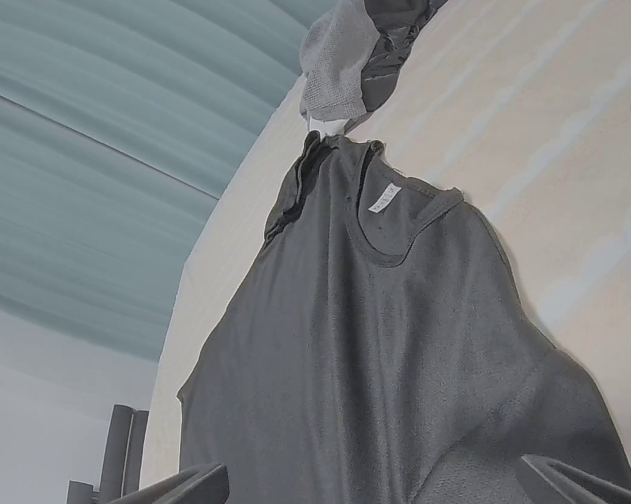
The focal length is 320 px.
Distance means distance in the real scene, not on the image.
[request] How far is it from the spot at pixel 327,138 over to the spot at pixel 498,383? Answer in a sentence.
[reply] The estimated distance from the spot at pixel 498,383 to the spot at pixel 327,138 is 38.9 cm.
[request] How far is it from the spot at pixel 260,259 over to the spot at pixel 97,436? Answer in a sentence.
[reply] The estimated distance from the spot at pixel 97,436 to the spot at pixel 260,259 is 255.4 cm.
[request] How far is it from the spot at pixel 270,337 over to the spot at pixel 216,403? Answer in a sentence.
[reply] The estimated distance from the spot at pixel 216,403 to the spot at pixel 270,337 is 16.0 cm.
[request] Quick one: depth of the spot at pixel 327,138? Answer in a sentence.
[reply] Looking through the camera, the spot at pixel 327,138 is about 43.7 cm away.
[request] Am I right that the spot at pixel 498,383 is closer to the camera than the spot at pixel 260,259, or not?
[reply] Yep
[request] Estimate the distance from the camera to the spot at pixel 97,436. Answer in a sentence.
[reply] In camera coordinates, the spot at pixel 97,436 has a depth of 195.1 cm.
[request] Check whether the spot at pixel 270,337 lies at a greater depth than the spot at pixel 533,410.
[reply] Yep
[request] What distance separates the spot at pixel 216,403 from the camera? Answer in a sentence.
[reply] In camera coordinates, the spot at pixel 216,403 has a depth of 41.5 cm.
